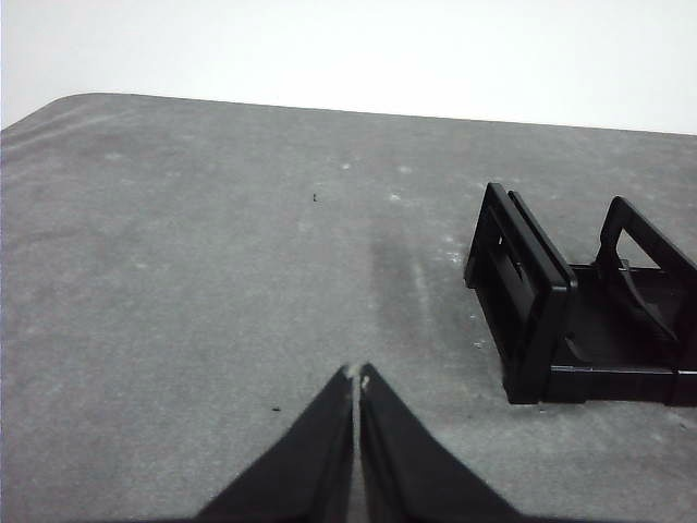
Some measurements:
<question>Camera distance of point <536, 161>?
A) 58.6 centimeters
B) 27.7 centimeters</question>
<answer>A</answer>
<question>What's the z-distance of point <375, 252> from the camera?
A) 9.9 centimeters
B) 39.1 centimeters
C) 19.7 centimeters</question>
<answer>B</answer>
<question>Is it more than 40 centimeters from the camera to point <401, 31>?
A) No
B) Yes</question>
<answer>B</answer>
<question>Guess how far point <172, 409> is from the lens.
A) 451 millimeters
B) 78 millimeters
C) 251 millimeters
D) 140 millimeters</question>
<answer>C</answer>
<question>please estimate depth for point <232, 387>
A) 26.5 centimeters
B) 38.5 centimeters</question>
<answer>A</answer>
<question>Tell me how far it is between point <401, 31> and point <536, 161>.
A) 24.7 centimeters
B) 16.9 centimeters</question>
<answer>A</answer>
